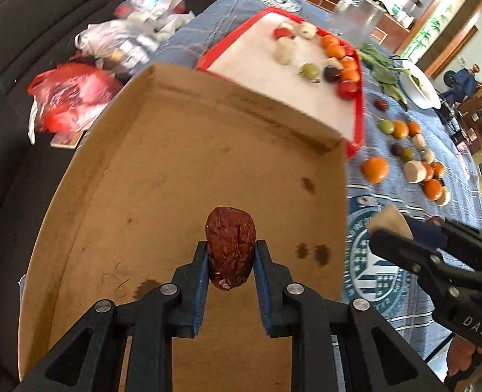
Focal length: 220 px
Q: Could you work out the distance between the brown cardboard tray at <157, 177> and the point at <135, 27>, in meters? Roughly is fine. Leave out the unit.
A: 0.68
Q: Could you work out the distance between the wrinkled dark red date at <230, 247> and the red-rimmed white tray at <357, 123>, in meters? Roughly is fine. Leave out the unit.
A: 0.24
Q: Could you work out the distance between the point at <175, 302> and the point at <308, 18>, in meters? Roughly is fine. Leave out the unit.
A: 0.59
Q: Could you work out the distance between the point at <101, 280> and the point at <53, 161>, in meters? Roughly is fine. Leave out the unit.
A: 0.56
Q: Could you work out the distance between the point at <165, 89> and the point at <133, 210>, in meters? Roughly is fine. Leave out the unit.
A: 0.13
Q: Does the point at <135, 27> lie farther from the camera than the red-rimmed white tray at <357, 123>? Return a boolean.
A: true
